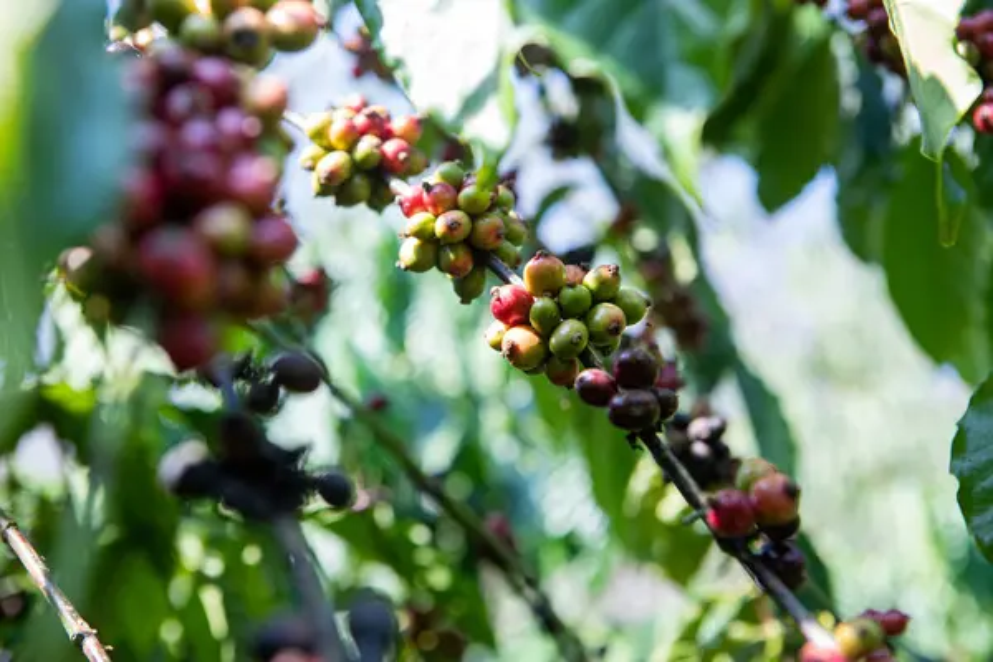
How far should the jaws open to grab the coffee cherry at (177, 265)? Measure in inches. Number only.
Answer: 0.4
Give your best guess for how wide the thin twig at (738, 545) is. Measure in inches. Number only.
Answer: 0.2
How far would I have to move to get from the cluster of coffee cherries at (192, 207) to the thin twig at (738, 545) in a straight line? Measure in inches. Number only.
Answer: 8.0
